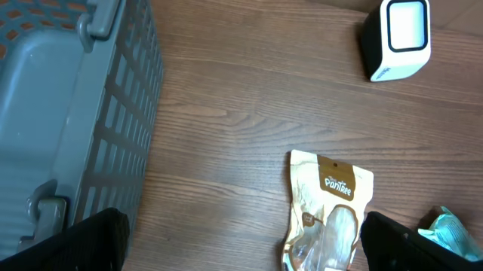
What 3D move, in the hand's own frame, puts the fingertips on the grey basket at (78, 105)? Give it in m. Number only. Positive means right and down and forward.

[-0.103, -0.022, 0.075]

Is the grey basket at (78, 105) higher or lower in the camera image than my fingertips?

higher

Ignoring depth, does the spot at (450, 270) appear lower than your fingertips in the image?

yes

